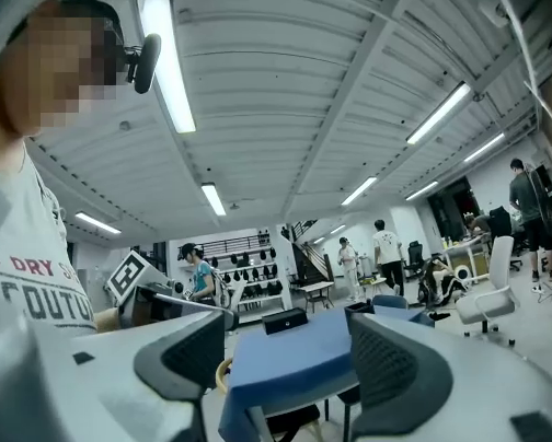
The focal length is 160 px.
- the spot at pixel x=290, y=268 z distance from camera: 18.6ft
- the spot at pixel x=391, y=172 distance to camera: 10.4ft
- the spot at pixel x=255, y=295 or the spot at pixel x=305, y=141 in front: the spot at pixel x=305, y=141
